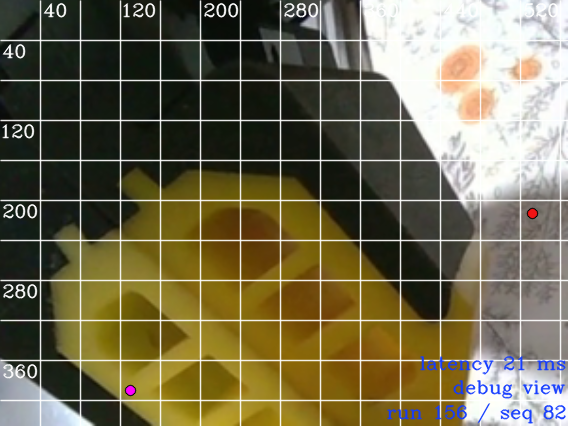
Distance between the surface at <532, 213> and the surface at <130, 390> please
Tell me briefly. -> Close to 33.9cm.
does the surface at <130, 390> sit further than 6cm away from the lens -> yes
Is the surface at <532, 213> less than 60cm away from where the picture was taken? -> yes
